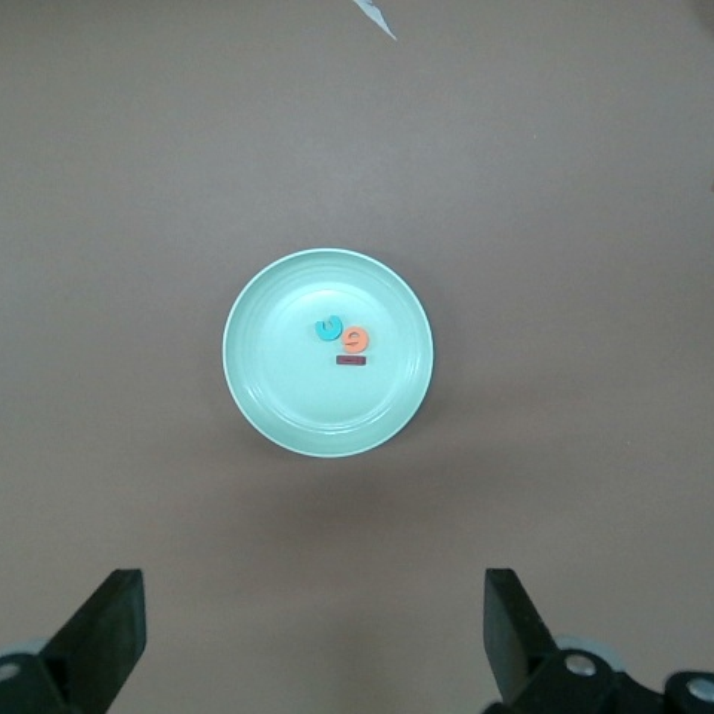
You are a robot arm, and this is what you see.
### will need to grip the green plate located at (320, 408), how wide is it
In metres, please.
Approximately 0.195 metres.

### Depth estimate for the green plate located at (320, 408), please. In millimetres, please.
The depth is 564 millimetres.

